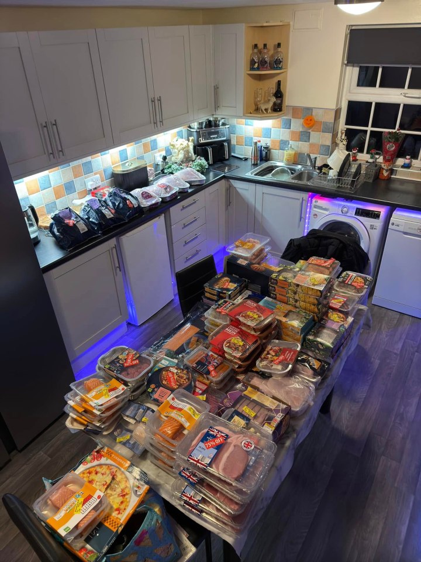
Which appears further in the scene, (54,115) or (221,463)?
(54,115)

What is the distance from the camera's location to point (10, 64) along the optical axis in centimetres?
218

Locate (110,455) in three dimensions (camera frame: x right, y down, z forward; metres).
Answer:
(-0.36, 0.62, 1.41)

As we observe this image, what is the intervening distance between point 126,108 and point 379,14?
2.11m

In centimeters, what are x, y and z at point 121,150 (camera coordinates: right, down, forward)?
(-78, -115, 345)

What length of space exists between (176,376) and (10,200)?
1.22 meters

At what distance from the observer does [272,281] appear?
78.4 inches

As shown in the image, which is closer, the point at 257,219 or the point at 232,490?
the point at 232,490

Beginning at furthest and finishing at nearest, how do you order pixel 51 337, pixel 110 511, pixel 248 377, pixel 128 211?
pixel 128 211, pixel 51 337, pixel 248 377, pixel 110 511

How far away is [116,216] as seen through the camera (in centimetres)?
286

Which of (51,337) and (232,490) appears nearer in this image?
(232,490)

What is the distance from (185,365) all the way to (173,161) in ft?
8.45

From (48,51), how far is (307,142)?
249 centimetres

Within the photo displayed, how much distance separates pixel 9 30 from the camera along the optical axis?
7.95 ft

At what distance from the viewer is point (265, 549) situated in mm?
1945

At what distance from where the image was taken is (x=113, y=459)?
1396mm

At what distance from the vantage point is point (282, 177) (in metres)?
3.96

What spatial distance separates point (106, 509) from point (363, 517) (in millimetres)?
1504

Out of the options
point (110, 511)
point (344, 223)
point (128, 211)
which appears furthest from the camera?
point (344, 223)

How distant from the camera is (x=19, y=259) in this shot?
2.11 meters

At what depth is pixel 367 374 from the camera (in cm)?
288

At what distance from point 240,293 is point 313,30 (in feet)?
8.77

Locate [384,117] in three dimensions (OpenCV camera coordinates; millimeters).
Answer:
(1581, -1485, 3570)
